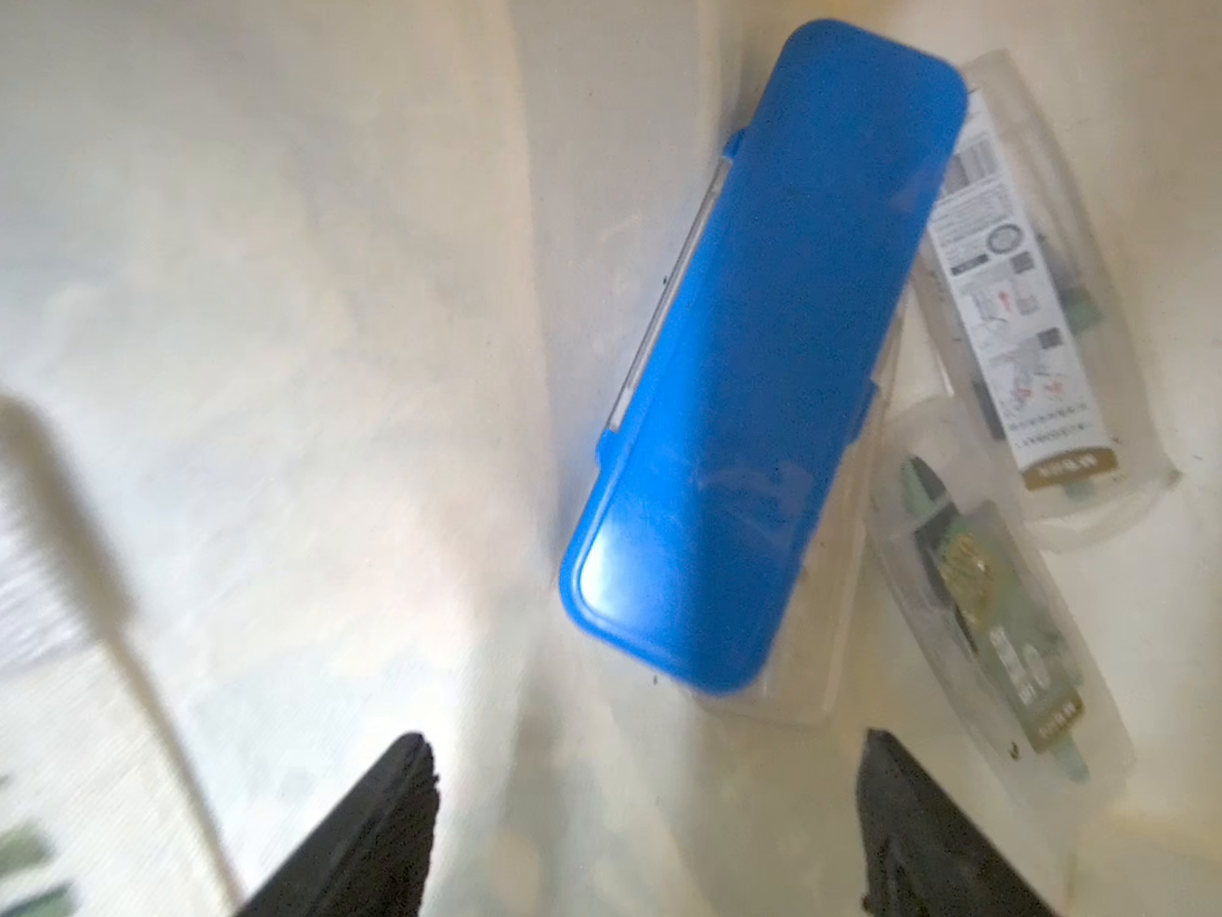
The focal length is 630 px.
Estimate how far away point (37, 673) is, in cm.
9.5
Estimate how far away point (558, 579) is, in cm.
14.0
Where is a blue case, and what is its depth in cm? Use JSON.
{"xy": [739, 419], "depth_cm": 14.2}
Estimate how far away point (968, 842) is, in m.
0.070
